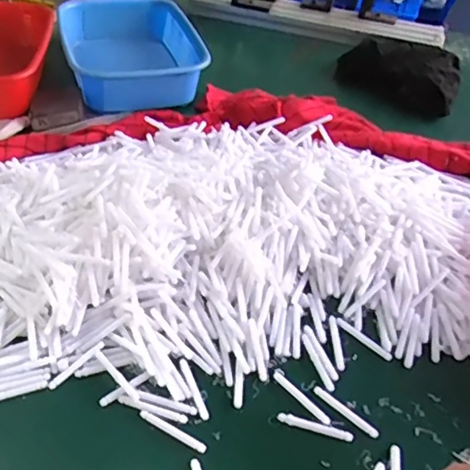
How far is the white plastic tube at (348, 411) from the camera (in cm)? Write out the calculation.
Endpoints: (313, 388), (378, 436)
Real span ~ 6.8 cm
Span in pixels = sqrt((378 - 313)**2 + (436 - 388)**2) = 81 px
Focal length ~ 540 px
Distance = focal length * real span / span in pixels = 540 * 6.8 / 81 = 45.3 cm
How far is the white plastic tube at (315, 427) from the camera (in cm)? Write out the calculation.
Endpoints: (276, 416), (353, 438)
Real span ~ 6.5 cm
Span in pixels = sqrt((353 - 276)**2 + (438 - 416)**2) = 80 px
Distance = focal length * real span / span in pixels = 540 * 6.5 / 80 = 43.9 cm
